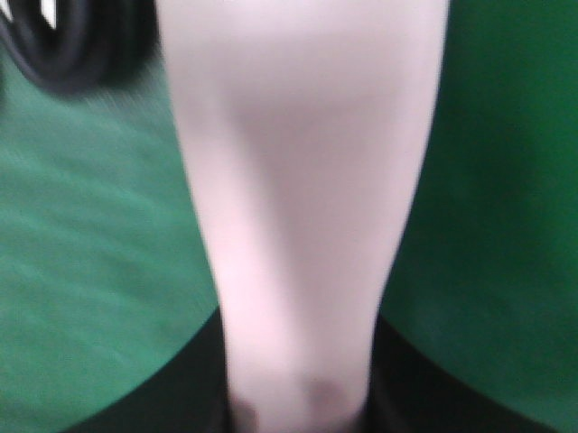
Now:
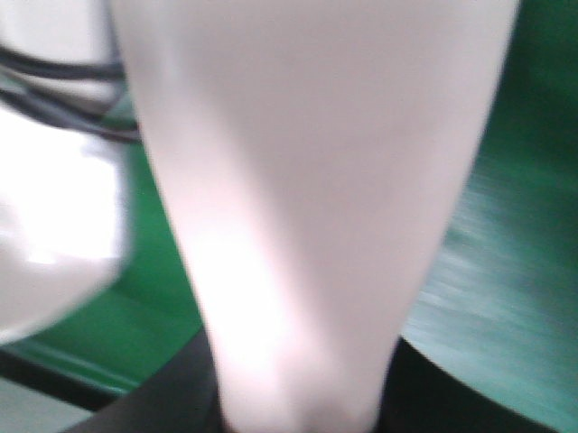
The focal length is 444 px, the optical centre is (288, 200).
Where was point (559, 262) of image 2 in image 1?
[55, 224]
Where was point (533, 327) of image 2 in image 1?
[69, 282]
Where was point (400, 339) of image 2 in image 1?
on the gripper
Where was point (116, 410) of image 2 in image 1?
on the gripper
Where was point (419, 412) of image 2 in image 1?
on the gripper
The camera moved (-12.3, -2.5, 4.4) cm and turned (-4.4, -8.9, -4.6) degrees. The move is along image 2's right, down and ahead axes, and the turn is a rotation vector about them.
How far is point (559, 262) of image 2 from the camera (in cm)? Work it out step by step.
Same point in image 1: (55, 224)
Lens distortion: small
Without the rotation = (55, 224) rotated by (4.4, 8.9, 4.6) degrees = (137, 175)
Parallax in x = 137 - 559 = -422 px
Pixels from centre = 137 - 288 = -151 px
Depth = (focal length · move right - pixels from centre · move ahead) / parallax = (444 · (-12.3) - (-151) · 4.4) / (-422) = (-5461.2 - (-664.4)) / (-422) = -4796.8 / (-422) = 11.4 cm
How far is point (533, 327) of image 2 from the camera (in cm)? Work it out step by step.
Same point in image 1: (69, 282)
Lens distortion: small
Without the rotation = (69, 282) rotated by (4.4, 8.9, 4.6) degrees = (147, 229)
Parallax in x = 147 - 533 = -386 px
Pixels from centre = 147 - 288 = -141 px
Depth = (focal length · move right - pixels from centre · move ahead) / parallax = (444 · (-12.3) - (-141) · 4.4) / (-386) = (-5461.2 - (-620.4)) / (-386) = -4840.8 / (-386) = 12.5 cm
